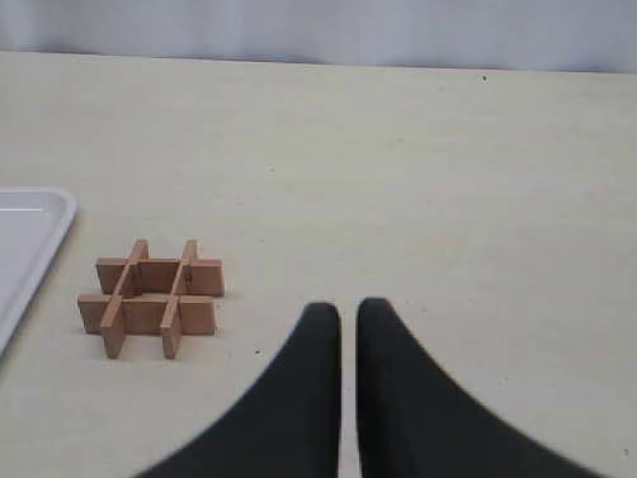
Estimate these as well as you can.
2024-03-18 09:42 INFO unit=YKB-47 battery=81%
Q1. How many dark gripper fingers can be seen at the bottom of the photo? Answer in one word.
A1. Two

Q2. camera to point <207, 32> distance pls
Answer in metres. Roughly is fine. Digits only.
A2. 0.65

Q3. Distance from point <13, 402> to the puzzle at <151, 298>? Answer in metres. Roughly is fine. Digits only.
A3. 0.08

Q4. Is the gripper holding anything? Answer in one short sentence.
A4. No, the gripper is empty.

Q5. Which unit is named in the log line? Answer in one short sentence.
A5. The unit is YKB-47.

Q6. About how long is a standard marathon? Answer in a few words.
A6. About 42 kilometres

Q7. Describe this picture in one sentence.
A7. A brown slatted grid sits on a pale wooden surface beside the edge of a light grey tray, with a black gripper in the foreground.

